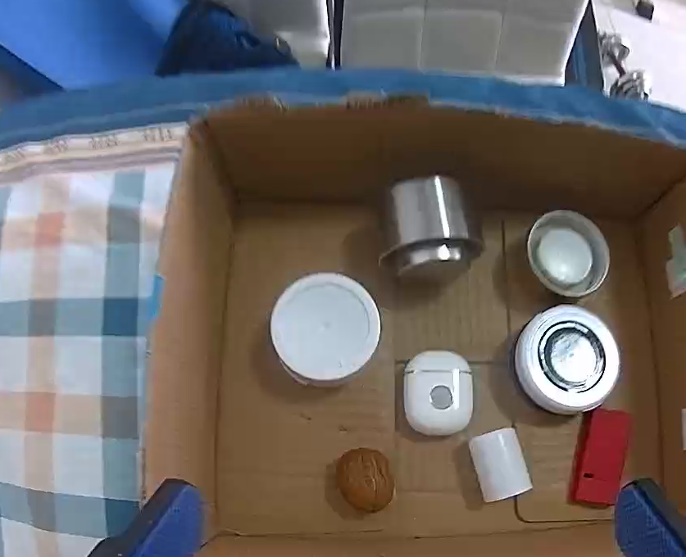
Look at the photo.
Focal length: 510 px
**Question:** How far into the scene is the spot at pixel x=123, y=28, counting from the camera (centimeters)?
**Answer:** Estimated at 64.9 centimeters.

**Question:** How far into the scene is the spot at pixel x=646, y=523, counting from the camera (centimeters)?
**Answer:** The camera is 8.5 centimeters from the spot at pixel x=646, y=523.

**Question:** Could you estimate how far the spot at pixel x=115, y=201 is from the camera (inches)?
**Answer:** Looks like 15.1 inches.

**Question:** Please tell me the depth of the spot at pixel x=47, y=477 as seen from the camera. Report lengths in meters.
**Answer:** Close to 0.315 meters.

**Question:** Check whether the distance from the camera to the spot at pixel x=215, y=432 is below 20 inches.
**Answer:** Yes

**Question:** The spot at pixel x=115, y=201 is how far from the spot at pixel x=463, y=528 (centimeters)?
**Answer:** I get 36.4 centimeters.

